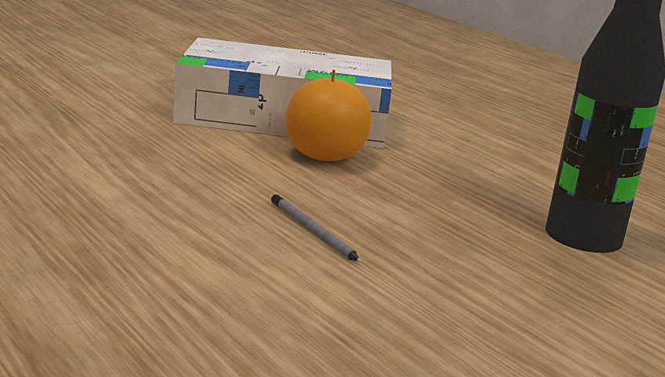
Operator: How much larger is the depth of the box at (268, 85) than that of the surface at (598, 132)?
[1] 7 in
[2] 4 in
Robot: [1] 7 in
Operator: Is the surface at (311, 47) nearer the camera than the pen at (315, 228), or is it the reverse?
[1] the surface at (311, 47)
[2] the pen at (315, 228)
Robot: [2] the pen at (315, 228)
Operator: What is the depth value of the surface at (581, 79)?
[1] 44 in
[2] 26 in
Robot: [2] 26 in
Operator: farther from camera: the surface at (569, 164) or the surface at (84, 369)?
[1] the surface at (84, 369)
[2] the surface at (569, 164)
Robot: [2] the surface at (569, 164)
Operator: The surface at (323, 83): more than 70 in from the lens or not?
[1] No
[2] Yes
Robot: [1] No
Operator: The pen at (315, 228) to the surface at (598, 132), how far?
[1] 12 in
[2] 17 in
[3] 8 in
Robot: [3] 8 in
